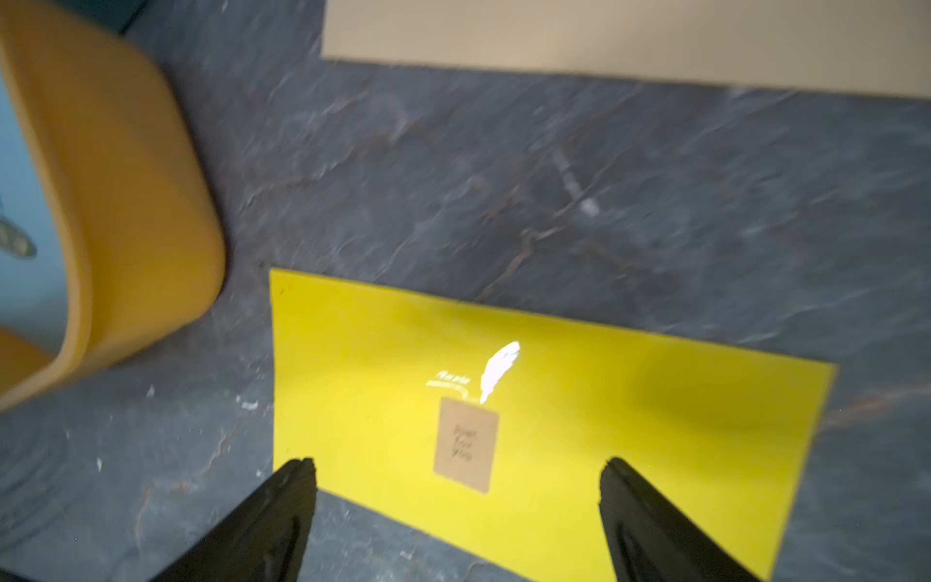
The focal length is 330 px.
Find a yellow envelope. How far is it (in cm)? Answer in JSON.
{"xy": [706, 413], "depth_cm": 10.9}
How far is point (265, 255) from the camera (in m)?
0.170
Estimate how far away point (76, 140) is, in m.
0.120
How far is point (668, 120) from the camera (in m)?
0.101
